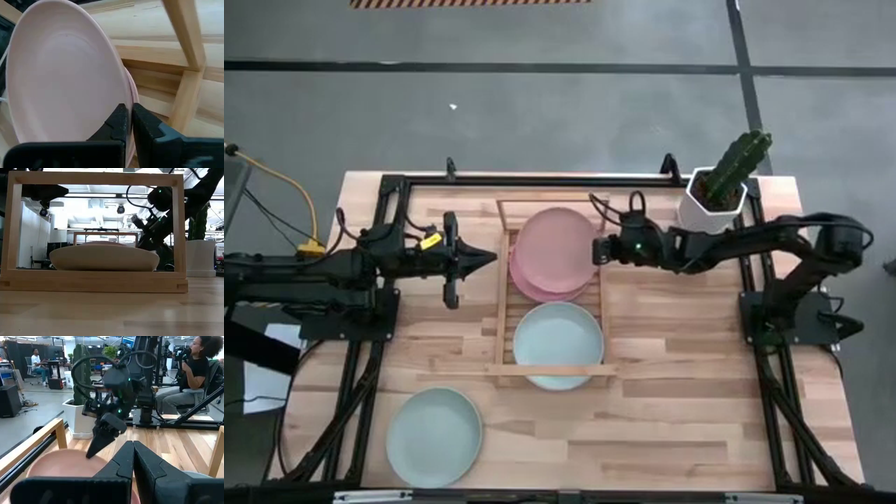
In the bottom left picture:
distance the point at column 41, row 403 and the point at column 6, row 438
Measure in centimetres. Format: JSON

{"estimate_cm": 162.4}

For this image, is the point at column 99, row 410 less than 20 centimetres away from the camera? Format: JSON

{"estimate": false}

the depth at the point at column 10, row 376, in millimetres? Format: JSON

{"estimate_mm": 3802}

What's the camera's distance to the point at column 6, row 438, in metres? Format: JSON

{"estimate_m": 2.190}

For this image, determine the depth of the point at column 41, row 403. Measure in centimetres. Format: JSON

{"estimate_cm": 367.5}

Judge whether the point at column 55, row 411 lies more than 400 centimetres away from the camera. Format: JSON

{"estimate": false}

